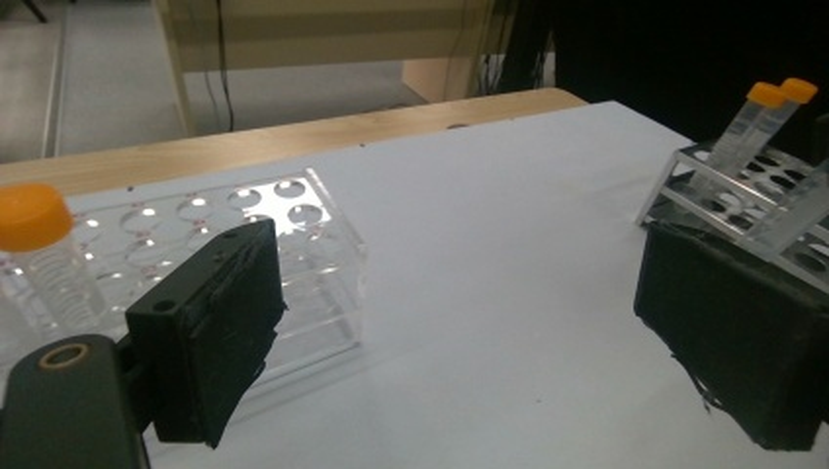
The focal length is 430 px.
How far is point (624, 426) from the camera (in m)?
0.225
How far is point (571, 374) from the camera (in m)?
0.247
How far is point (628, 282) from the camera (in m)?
0.314
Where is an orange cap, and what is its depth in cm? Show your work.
Pixel: (36, 217)
Opposite edges: (36, 184), (36, 249)
Apparent span = 249 - 184 = 65 px
Actual span ~ 2.0 cm
Depth = focal length * actual span / apparent span = 430 * 2.0 / 65 = 13.2 cm
